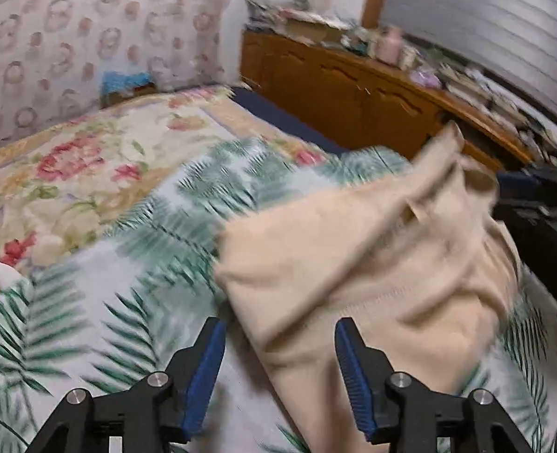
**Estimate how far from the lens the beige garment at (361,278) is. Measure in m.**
Roughly 0.151 metres

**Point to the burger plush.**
Burger plush not visible

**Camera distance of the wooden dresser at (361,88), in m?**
Roughly 1.257 metres

